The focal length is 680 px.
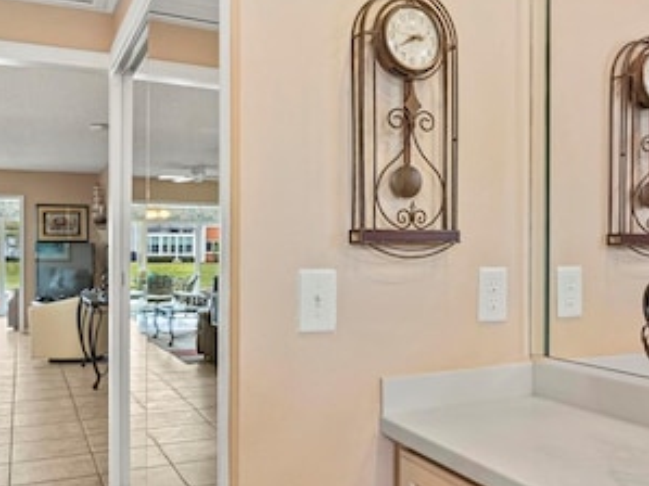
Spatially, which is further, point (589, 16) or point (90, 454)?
point (90, 454)

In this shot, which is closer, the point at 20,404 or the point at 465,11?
the point at 465,11

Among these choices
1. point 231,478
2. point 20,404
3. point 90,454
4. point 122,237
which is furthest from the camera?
point 20,404

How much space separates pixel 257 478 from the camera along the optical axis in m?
1.29

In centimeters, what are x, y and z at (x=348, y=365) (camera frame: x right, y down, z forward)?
(5, 25, 139)

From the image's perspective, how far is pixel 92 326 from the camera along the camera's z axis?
24.6ft

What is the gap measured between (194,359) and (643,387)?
1095 millimetres

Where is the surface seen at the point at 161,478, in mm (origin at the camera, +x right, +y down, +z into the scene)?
(-514, 745, 2088)

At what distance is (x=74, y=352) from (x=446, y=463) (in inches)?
296

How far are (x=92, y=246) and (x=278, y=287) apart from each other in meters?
10.4

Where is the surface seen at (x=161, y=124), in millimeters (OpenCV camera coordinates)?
(-521, -369, 2268)

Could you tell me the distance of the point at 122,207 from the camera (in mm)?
3260

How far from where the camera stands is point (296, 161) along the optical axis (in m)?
1.37

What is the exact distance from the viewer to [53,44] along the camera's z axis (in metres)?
3.32

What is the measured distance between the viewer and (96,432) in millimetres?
4779

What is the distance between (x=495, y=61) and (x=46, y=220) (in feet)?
33.8

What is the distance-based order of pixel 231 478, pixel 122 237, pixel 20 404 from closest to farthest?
pixel 231 478 < pixel 122 237 < pixel 20 404

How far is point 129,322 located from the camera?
3.13 m

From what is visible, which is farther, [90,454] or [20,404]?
[20,404]

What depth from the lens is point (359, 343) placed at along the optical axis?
1400mm

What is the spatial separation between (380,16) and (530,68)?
416 millimetres

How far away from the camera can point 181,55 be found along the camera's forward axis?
1.94 metres

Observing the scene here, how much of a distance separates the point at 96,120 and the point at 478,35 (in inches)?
231
